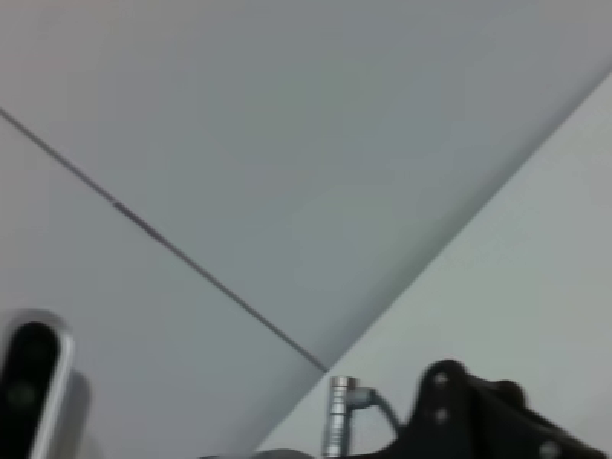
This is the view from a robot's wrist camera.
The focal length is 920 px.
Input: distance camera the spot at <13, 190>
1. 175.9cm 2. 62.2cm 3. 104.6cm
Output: 2
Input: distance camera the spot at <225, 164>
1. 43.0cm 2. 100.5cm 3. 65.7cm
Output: 3
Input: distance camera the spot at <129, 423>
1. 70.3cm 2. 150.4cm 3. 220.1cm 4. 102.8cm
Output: 1
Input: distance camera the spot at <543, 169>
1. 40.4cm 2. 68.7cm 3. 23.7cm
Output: 2
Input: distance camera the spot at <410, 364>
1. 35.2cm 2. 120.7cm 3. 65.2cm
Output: 3
